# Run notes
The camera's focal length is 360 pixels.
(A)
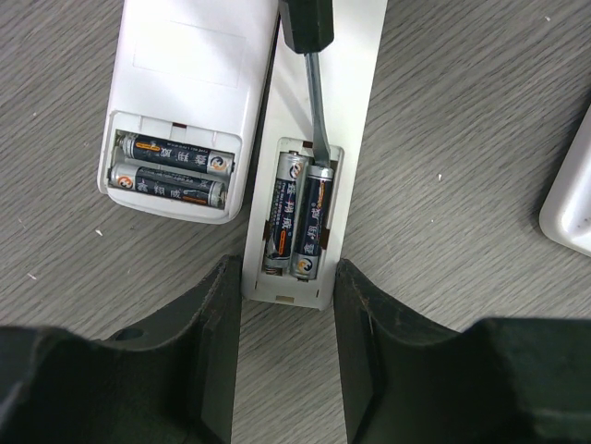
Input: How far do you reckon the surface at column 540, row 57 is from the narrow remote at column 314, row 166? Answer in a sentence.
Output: My estimate is 4.2 inches.
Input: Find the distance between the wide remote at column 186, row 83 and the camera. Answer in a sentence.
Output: That's 5.1 inches.
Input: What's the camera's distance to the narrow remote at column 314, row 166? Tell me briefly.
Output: About 5.1 inches.
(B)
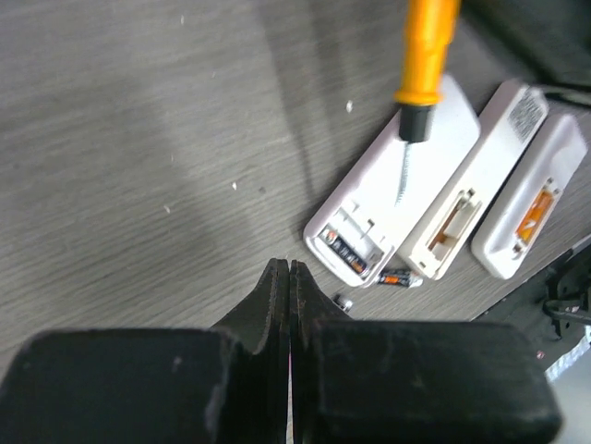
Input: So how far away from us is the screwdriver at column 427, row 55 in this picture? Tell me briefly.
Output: 5.3 inches, roughly.
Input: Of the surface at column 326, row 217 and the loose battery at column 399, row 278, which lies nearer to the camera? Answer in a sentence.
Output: The nearer one is the surface at column 326, row 217.
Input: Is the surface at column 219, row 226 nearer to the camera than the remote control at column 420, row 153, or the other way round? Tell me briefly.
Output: the surface at column 219, row 226
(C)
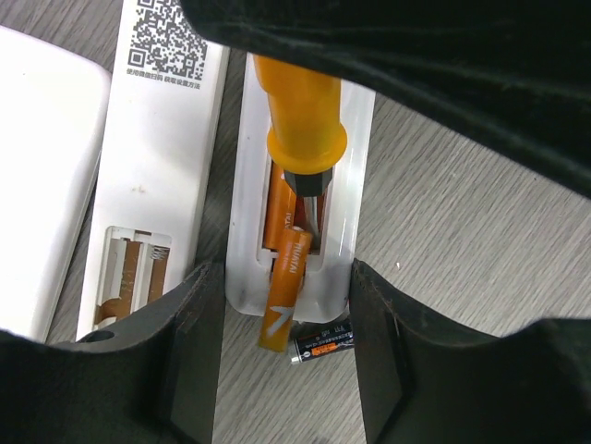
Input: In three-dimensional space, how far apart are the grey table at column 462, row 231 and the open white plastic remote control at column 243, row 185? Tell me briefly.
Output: Best guess: 3.9 inches.
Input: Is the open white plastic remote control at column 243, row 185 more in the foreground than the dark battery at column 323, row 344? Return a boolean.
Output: True
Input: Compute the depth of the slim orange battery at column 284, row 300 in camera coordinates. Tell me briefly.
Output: About 5.1 inches.
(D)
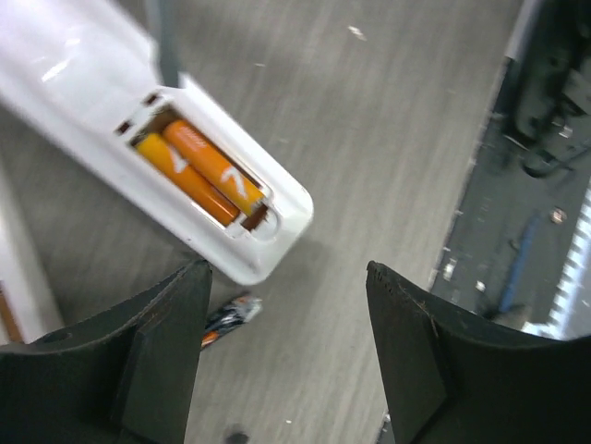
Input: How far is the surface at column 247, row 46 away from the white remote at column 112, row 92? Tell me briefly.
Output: Roughly 2.5 inches in a straight line.
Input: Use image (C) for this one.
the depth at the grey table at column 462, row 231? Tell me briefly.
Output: 6.3 inches, roughly.
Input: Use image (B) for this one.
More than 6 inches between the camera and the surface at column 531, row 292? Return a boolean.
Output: True
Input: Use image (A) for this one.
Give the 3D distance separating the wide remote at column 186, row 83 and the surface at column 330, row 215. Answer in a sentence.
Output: They're about 2.8 inches apart.
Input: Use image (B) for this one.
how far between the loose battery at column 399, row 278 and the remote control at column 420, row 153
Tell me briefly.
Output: Best guess: 3.2 inches.
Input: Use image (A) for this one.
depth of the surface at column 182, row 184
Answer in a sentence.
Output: I'd say 5.3 inches.
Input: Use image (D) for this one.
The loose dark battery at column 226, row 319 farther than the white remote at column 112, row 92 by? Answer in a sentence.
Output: The gap is 1.4 inches.
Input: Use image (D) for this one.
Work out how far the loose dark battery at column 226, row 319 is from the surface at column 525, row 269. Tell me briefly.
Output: Approximately 7.7 inches.
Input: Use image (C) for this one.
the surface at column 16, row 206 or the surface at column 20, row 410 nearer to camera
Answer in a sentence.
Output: The surface at column 20, row 410 is the nearer one.
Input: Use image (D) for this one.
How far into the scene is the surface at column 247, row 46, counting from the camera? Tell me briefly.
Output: 6.1 inches.
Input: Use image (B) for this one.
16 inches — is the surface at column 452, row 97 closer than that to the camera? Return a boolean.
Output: True
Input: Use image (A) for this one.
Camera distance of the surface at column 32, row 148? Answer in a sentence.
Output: It's roughly 5.8 inches from the lens.
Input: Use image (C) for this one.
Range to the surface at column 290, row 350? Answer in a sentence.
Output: I'd say 6.1 inches.
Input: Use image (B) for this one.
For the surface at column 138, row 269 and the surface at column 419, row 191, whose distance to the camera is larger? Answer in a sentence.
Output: The surface at column 419, row 191 is the farther one.
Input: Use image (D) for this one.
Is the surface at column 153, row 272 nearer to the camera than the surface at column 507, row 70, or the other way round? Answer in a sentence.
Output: The surface at column 153, row 272 is in front.
